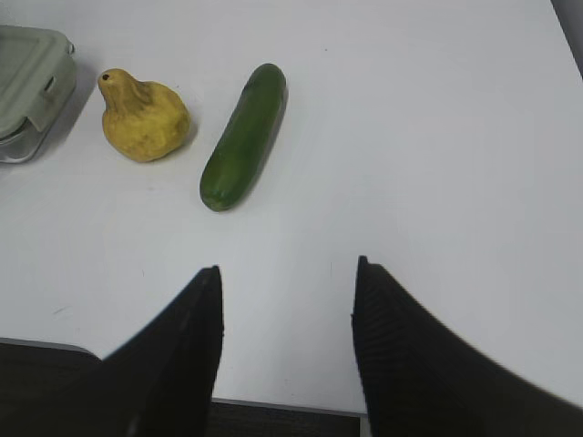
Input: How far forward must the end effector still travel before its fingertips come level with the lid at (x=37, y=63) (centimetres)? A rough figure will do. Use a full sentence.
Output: Counting only the direction the gripper points, the lid at (x=37, y=63) is ahead of the jaw tips by 33 centimetres.
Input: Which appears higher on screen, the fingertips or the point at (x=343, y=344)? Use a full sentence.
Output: The fingertips are higher in the camera image.
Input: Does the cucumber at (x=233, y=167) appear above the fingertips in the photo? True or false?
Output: True.
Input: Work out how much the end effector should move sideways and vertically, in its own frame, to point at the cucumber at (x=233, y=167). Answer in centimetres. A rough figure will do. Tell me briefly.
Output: Move the gripper 4 centimetres left and 5 centimetres down.
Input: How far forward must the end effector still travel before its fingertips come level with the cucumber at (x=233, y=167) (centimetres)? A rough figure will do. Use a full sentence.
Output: Counting only the direction the gripper points, the cucumber at (x=233, y=167) is ahead of the jaw tips by 25 centimetres.
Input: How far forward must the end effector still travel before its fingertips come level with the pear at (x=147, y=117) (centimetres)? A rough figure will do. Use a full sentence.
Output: Counting only the direction the gripper points, the pear at (x=147, y=117) is ahead of the jaw tips by 28 centimetres.
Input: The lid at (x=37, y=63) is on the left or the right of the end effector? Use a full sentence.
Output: For alignment with the lid at (x=37, y=63), the direction of travel is left.
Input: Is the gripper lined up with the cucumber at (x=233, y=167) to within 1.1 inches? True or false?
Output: false
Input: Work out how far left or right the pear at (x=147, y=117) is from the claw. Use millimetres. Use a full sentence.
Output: Compared with the fingertips, the pear at (x=147, y=117) sits off to the side by 115 millimetres left.
